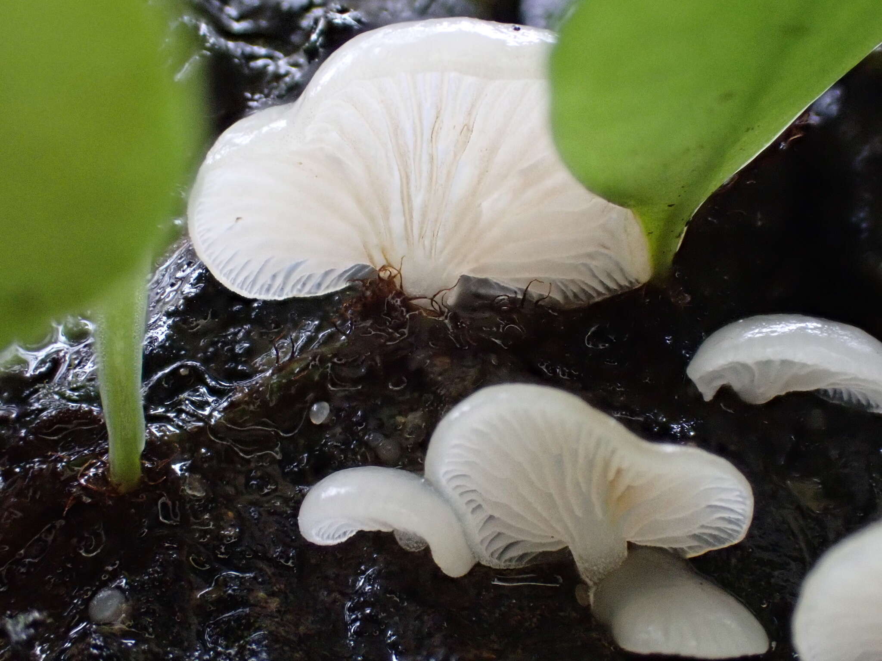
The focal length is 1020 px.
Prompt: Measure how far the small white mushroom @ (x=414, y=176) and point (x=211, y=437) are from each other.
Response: 1.3 centimeters

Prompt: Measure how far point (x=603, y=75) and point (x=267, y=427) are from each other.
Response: 1.9 centimeters

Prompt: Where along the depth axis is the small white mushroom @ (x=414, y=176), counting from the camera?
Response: 3.5 centimeters

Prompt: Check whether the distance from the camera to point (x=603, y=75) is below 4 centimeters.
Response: yes

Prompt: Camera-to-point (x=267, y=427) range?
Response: 3.9 centimeters

